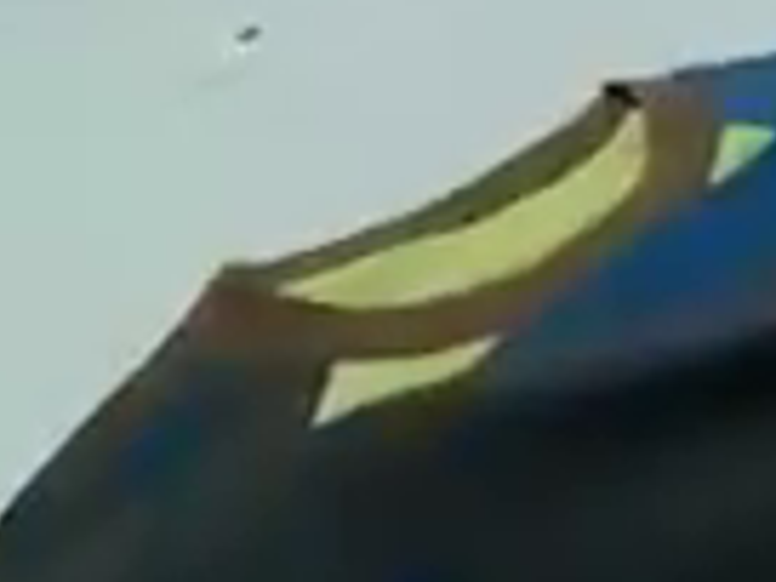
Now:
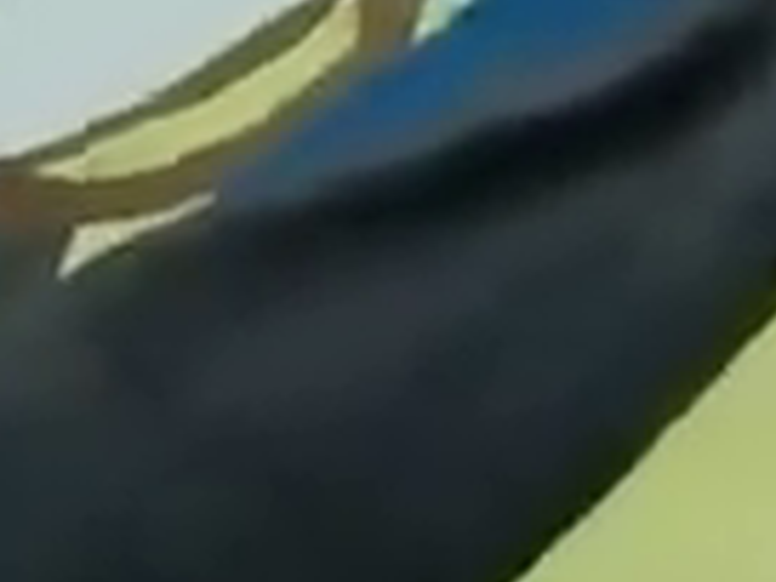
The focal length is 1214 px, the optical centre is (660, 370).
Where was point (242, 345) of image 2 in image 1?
[535, 535]
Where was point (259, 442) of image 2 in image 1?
out of view
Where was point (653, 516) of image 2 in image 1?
out of view
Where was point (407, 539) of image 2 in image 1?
out of view
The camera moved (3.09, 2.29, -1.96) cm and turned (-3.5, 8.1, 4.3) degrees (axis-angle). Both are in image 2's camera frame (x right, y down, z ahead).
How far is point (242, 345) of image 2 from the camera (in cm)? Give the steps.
In image 1: (535, 535)
Lens distortion: too large to triangulate
Depth by eye ≈ 22.0 cm
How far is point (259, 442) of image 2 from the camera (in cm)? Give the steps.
In image 1: out of view, so can't triangulate
Depth by eye ≈ 20.1 cm
